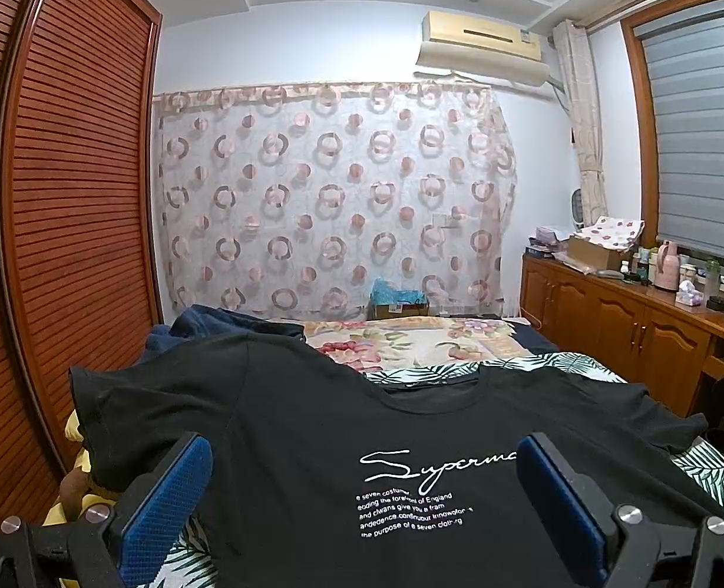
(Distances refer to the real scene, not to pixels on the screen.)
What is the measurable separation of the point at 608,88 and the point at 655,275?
1207mm

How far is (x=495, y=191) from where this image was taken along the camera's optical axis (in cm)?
209.3

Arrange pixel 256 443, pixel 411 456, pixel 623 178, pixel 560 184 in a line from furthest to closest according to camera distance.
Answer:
pixel 560 184
pixel 623 178
pixel 411 456
pixel 256 443

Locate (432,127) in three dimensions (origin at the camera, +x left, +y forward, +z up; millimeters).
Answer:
(-411, 2002, 1003)

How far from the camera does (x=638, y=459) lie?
285mm

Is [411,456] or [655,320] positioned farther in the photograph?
[655,320]

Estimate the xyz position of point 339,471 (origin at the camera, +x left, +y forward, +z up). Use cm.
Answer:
(2.1, 31.1, -16.3)

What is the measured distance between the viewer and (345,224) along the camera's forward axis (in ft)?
6.869

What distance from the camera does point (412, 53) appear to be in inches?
73.89

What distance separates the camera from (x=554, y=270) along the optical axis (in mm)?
1909

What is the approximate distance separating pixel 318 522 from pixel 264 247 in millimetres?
1943

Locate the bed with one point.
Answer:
(717,470)

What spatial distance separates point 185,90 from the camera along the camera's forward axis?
1792mm

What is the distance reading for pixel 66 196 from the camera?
66.8cm

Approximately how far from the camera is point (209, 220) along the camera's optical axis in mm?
1986

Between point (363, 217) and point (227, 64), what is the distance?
130.2 cm

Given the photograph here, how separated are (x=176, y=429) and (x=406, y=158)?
2044 millimetres

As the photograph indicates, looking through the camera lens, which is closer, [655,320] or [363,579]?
[363,579]

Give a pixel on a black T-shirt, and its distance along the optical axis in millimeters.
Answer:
(372, 558), 215 millimeters
